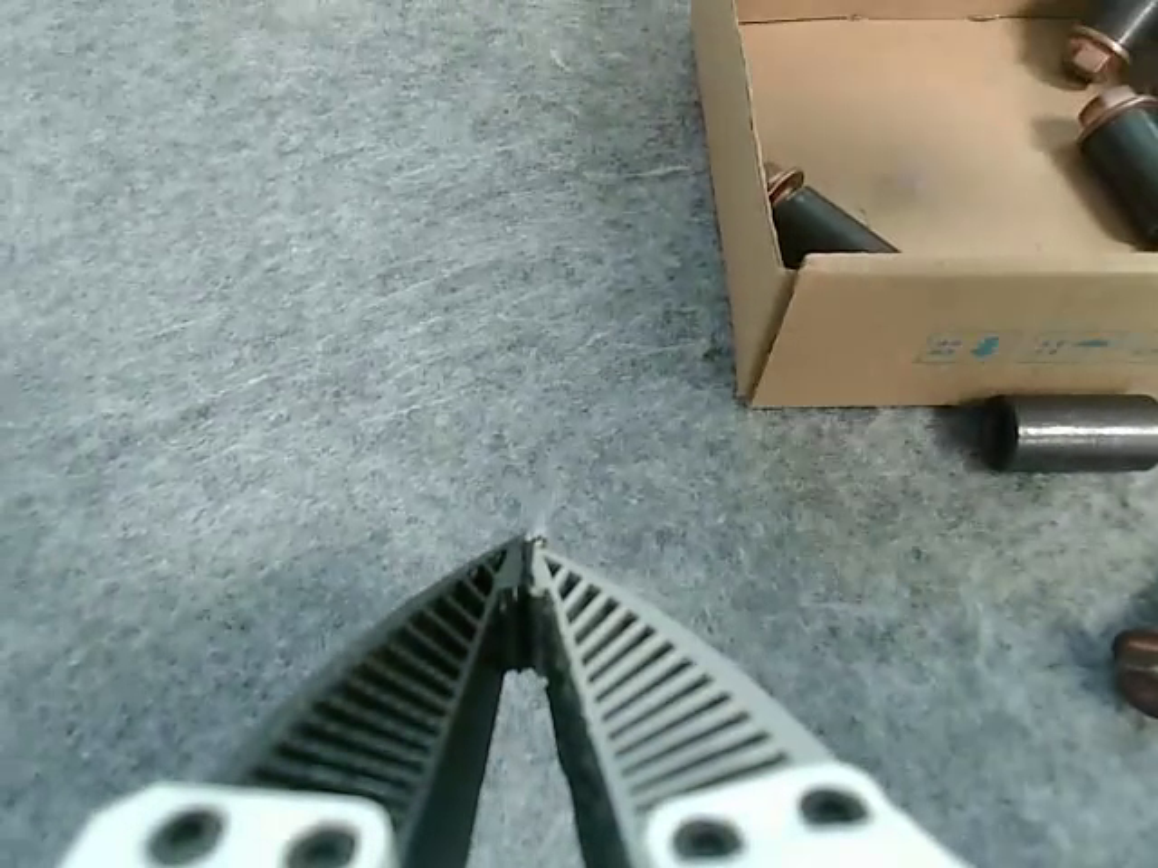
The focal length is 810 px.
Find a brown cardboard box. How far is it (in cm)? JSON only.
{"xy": [927, 113], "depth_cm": 24.4}
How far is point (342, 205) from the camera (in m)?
0.236
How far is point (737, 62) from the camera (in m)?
0.189
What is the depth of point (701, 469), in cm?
19.4
